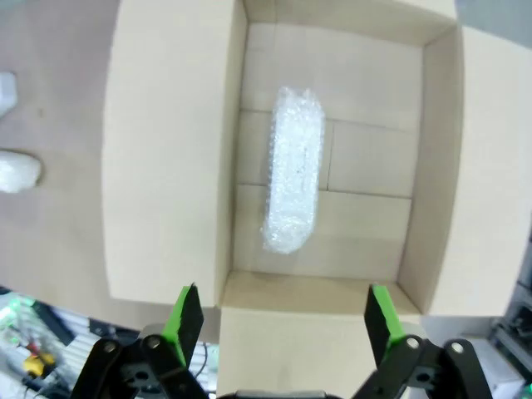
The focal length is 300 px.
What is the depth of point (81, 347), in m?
0.649
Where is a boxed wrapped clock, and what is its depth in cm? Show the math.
Location: (292, 171)
Edges: (269, 169), (318, 174)
Apparent size = √((318 − 269)² + (174 − 169)²) = 49 px
True size ≈ 5.2 cm
Depth = focal length × true size / apparent size = 300 × 5.2 / 49 = 31.8 cm
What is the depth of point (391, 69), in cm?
35.4
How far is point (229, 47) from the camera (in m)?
0.267
